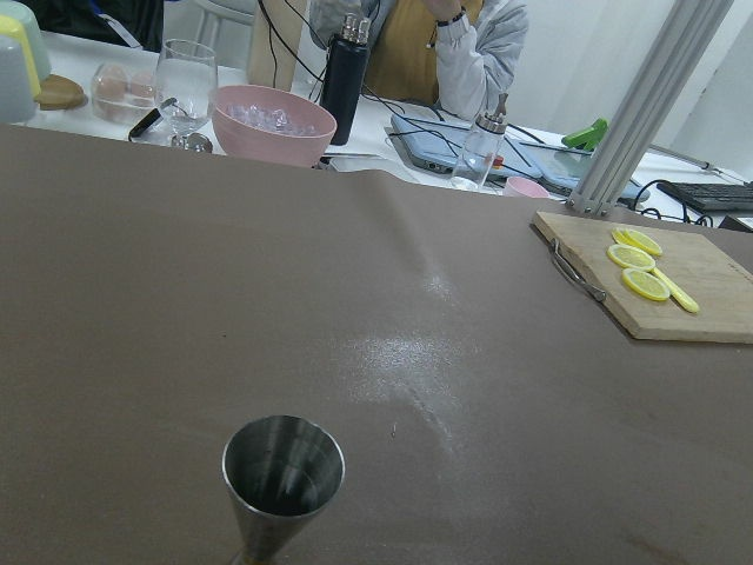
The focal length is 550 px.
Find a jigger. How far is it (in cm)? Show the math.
Location: (284, 465)
Opposite edges: (277, 416), (291, 536)
Size in the image = sqrt((291 - 277)**2 + (536 - 416)**2) = 121 px
Actual size ~ 4.7 cm
Depth = focal length * actual size / size in the image = 550 * 4.7 / 121 = 21.4 cm
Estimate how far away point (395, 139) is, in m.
1.186
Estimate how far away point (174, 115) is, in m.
0.686
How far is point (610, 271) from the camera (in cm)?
66.3
